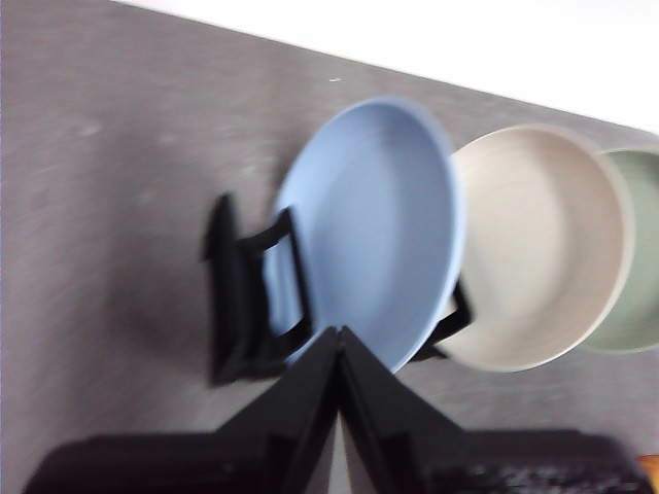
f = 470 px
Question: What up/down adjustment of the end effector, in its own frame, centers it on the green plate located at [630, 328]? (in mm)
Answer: Move the gripper 152 mm down.

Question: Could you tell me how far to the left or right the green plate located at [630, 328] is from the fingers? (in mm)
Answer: My estimate is 271 mm to the right.

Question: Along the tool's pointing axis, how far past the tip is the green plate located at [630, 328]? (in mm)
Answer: Approx. 277 mm.

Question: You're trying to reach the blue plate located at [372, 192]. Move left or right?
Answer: Right, no doubt.

